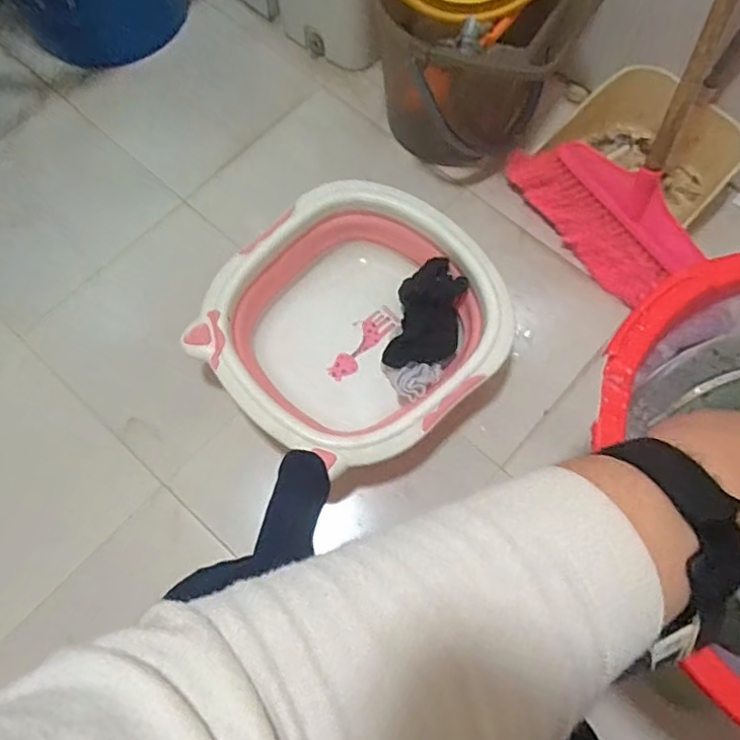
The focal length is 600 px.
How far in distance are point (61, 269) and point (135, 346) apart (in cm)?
17.1

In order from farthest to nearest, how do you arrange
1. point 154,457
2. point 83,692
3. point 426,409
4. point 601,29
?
point 601,29, point 154,457, point 426,409, point 83,692

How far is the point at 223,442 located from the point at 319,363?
0.160 m

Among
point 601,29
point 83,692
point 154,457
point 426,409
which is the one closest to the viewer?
point 83,692

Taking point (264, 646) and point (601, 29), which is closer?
point (264, 646)

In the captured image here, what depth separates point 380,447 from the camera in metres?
0.665

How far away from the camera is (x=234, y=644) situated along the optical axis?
180 millimetres

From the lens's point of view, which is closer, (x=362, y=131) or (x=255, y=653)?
(x=255, y=653)

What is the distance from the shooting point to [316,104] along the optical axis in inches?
37.02

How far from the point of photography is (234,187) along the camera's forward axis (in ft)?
2.966

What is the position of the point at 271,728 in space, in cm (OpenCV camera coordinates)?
(-2.8, 10.0, 16.6)

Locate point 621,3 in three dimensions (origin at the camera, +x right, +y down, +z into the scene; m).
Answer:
(0.341, -0.496, 0.806)

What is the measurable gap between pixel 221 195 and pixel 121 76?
0.256m

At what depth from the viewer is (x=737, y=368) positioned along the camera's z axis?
42.3 cm

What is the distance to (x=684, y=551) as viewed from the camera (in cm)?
22.0

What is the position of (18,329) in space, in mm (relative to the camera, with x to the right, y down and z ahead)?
(-487, -55, 825)

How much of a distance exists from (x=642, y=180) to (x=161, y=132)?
69.3 cm

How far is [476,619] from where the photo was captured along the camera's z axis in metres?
0.190

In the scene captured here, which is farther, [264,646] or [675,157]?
[675,157]

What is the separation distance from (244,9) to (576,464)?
990 millimetres

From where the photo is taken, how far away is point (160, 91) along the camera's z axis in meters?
0.927

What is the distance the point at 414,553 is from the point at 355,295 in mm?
630

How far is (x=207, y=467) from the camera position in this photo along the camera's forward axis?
2.444ft
